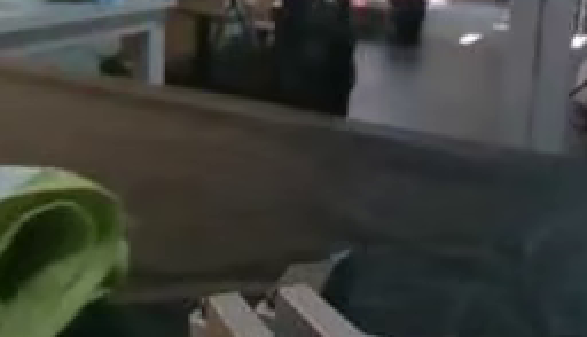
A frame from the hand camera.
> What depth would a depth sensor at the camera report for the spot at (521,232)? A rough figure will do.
0.5 m
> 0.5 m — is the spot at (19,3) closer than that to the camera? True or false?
False
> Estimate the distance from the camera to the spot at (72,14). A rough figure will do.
1.2 m
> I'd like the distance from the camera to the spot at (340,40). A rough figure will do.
2.2 m
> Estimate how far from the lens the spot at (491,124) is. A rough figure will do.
3.6 m
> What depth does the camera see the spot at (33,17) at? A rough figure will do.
1.2 m
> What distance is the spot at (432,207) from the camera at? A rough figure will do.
0.5 m
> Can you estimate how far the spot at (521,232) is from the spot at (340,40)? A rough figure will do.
1.8 m
